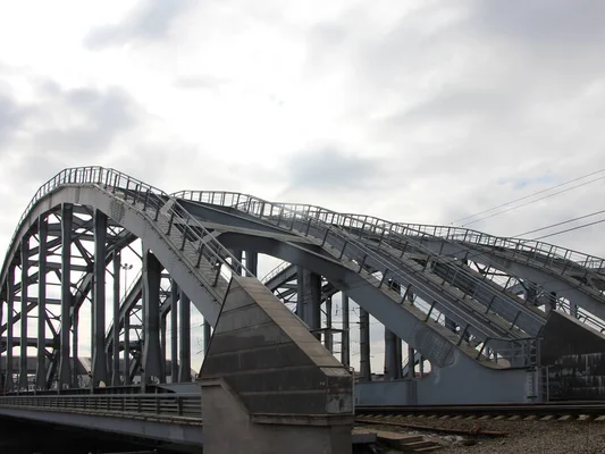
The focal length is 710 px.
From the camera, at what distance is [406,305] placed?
90.4 feet

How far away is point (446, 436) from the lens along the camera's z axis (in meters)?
13.5

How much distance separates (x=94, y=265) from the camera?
3617 cm

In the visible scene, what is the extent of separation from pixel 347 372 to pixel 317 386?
25.2 inches

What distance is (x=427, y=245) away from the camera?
4591 centimetres

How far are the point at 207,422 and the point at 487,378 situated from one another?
11819mm

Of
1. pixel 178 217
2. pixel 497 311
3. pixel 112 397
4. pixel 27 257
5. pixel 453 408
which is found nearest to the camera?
pixel 453 408

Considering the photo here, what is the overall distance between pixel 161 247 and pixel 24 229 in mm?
32446

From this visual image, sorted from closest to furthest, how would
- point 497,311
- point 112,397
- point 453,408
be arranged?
point 453,408 < point 112,397 < point 497,311

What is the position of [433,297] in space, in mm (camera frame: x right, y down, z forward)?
(5368, 2919, 28999)

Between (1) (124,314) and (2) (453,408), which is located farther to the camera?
(1) (124,314)

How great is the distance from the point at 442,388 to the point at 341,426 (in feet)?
45.6

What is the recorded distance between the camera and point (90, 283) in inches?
2111

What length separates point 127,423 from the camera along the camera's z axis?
19.8 m

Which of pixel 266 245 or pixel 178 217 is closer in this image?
pixel 178 217

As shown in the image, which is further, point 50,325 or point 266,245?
point 50,325

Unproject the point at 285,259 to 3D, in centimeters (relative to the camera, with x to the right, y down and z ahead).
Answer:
(-78, 149, 3252)

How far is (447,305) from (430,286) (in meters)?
2.93

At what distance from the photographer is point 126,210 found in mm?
29757

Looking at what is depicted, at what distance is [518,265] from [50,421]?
30.0 m

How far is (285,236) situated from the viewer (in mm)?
32547

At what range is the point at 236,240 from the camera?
30.5m

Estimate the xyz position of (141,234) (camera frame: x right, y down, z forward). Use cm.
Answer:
(-626, 29, 2757)
